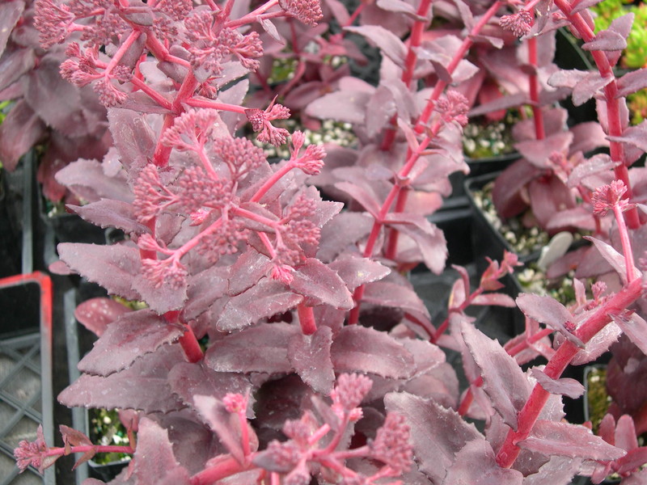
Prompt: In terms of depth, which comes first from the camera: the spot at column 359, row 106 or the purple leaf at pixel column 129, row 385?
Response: purple leaf at pixel column 129, row 385

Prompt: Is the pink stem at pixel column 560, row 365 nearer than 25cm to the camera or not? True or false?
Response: false

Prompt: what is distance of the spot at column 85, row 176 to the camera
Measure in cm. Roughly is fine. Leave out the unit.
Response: 52

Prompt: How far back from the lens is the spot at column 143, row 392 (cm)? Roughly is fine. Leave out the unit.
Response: 49

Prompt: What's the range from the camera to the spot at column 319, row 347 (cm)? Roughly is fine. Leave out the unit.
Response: 47

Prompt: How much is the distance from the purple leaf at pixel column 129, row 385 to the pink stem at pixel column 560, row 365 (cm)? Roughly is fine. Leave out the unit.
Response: 21

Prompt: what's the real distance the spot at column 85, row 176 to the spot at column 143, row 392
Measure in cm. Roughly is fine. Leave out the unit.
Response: 12

